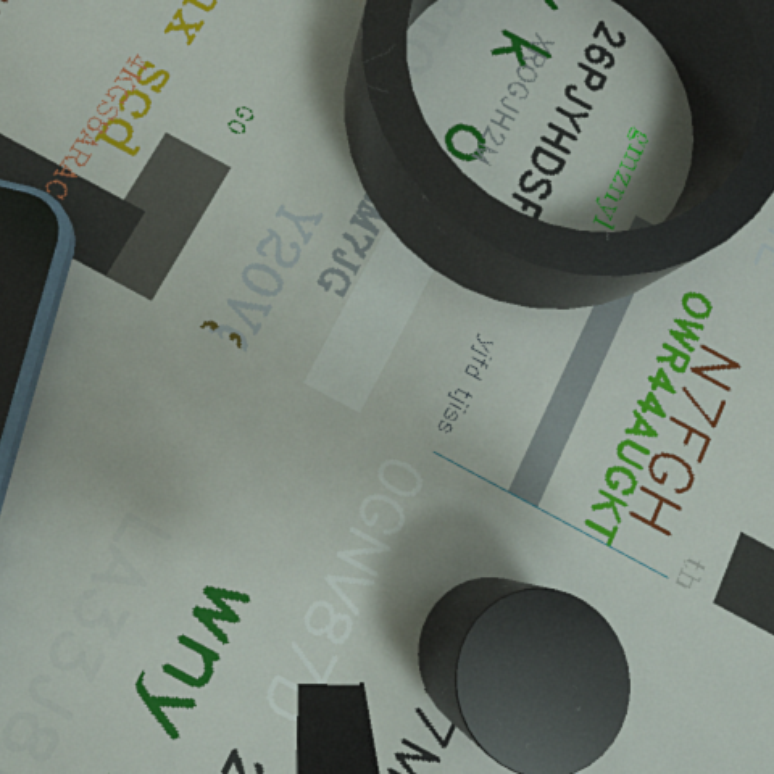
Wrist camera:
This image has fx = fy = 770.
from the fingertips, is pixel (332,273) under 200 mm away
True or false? true
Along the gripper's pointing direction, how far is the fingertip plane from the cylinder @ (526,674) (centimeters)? Approximately 3.2 cm.
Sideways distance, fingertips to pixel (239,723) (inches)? It comes to 2.0 in to the left.
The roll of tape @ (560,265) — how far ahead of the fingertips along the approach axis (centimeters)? Looks like 5.8 cm.
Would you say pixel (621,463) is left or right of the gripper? Pixel (621,463)? right.
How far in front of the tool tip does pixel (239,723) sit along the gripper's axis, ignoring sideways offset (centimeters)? Close to 4.9 cm.
